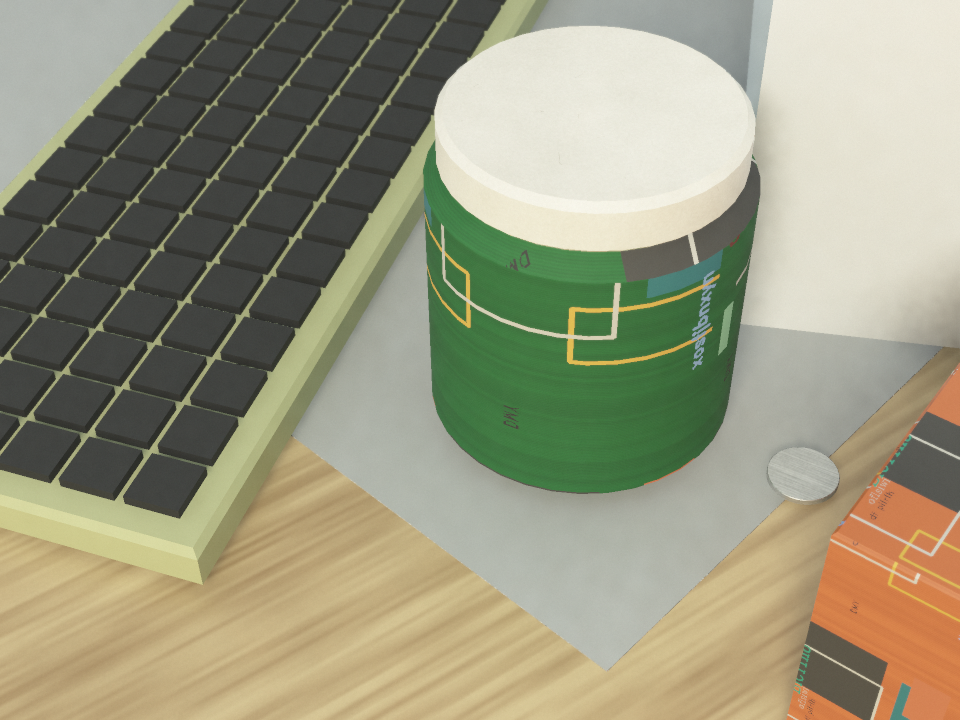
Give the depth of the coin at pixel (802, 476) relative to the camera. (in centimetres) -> 41
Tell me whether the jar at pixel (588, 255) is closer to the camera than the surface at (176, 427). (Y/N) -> Y
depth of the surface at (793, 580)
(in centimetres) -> 39
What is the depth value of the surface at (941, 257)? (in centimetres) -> 43
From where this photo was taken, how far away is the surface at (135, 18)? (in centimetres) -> 59
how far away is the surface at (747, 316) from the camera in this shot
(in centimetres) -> 45
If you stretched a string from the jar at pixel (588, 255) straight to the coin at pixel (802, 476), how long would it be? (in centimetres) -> 10
